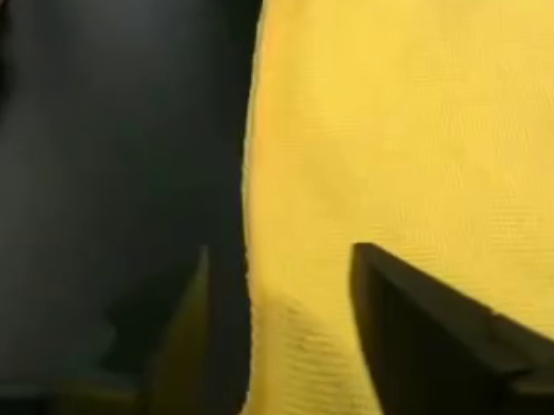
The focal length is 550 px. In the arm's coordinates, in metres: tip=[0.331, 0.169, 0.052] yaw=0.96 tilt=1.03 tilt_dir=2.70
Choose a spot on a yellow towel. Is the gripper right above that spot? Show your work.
Yellow towel: at (502, 117)
Going straight down, the gripper lands at: (315, 353)
Gap right in the picture ≈ 0.070 m
Gap up in the picture ≈ 0.072 m
Picture right, in the arm's axes = (cos(yaw), sin(yaw)) = (cos(0.96), sin(0.96)) = (0.574, 0.819)
Picture up, in the arm's axes = (-sin(yaw), cos(yaw)) = (-0.819, 0.574)
Move = gap right * picture right + gap up * picture up = 0.070 * (0.574, 0.819) + 0.072 * (-0.819, 0.574) = (-0.019, 0.099) m
Goal = tip + move = (0.331, 0.169) + (-0.019, 0.099) = (0.312, 0.268) m
Distance to move = sqrt((-0.019)^2 + 0.099^2) = 0.101 m
Lined up (within 0.02 m)? 0.101 >= 0.02, so no
